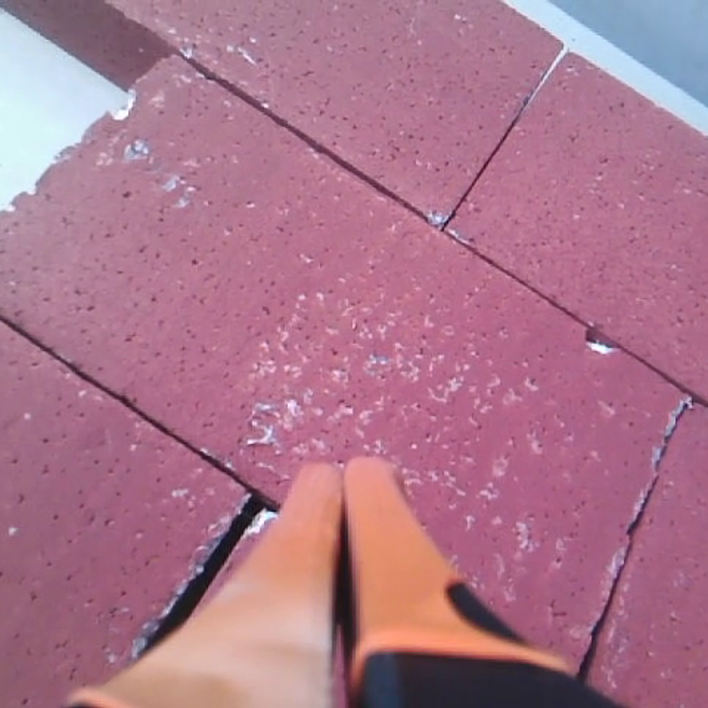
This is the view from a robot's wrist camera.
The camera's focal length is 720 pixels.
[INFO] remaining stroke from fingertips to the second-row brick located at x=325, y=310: 13.8 cm
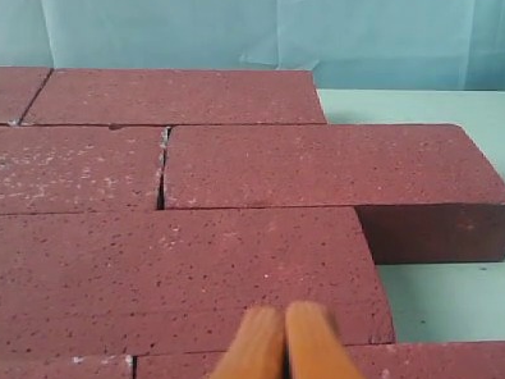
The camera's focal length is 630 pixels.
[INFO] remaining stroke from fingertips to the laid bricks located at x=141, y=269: 20.6 cm
